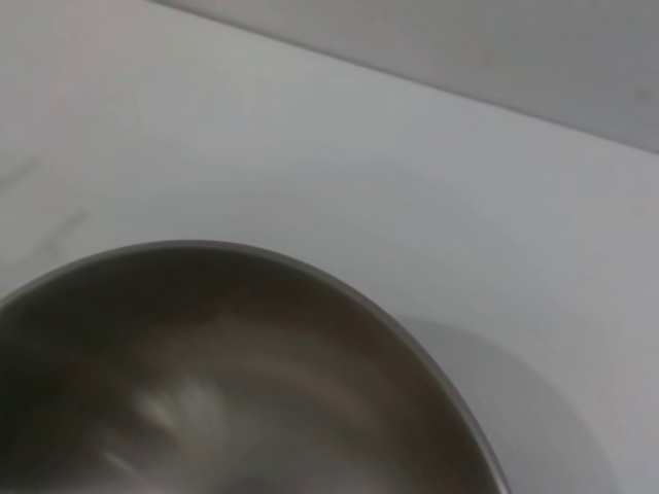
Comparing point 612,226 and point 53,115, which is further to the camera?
point 53,115

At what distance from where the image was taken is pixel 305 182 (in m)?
0.384

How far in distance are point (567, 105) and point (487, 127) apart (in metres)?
0.047

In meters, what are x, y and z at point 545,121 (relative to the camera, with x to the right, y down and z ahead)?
(0.124, -0.075, 0.374)

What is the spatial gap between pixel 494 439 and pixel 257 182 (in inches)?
8.10

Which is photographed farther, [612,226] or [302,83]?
[302,83]

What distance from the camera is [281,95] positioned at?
42.8 centimetres

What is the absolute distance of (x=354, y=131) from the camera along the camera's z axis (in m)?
0.398

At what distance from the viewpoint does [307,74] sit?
43.5 centimetres

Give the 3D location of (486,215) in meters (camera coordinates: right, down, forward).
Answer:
(0.084, -0.018, 0.348)

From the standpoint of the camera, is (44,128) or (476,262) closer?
(476,262)

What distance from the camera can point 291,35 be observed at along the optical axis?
455 millimetres

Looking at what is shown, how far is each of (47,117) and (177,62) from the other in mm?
102

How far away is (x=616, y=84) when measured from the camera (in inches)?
13.76

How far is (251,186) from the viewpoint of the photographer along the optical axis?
0.390 metres

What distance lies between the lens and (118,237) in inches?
15.28

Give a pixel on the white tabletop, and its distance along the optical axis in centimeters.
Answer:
(309, 154), 39.5 centimeters

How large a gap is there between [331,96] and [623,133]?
0.595 feet
